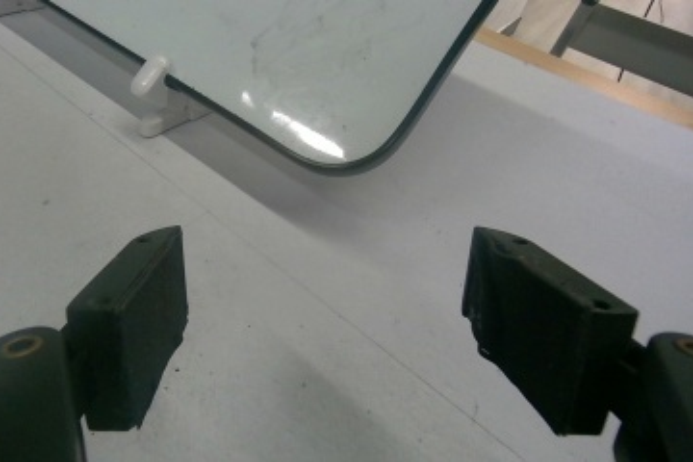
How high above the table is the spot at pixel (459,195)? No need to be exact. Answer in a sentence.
It's 0 mm up.
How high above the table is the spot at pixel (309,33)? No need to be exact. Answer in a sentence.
It's 64 mm up.
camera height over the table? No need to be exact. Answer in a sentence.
The camera is at 145 mm.
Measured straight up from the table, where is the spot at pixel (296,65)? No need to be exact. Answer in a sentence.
It's 54 mm up.
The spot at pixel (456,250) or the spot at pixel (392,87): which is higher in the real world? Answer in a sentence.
It's the spot at pixel (392,87).
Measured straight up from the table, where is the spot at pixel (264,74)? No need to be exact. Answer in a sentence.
Its height is 48 mm.
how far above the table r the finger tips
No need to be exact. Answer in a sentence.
I'd estimate 57 mm.
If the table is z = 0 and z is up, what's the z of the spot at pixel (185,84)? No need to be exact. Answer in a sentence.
It's 34 mm up.
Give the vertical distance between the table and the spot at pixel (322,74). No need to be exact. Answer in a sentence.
Its height is 55 mm.
